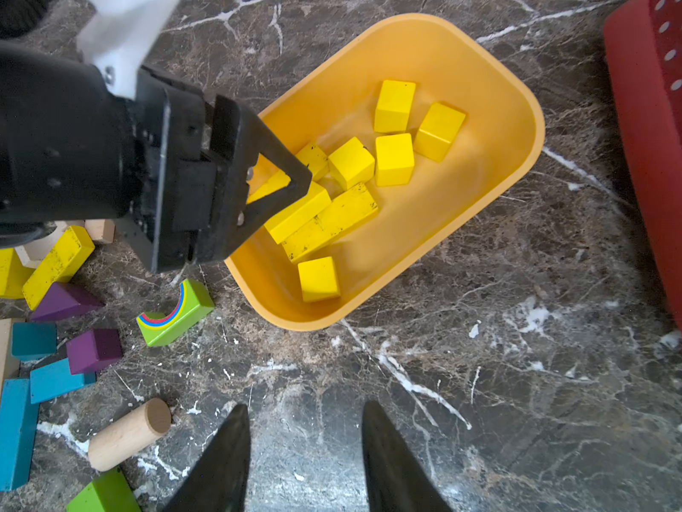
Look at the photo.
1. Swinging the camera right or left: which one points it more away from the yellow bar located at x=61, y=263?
right
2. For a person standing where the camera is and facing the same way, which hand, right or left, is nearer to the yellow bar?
left
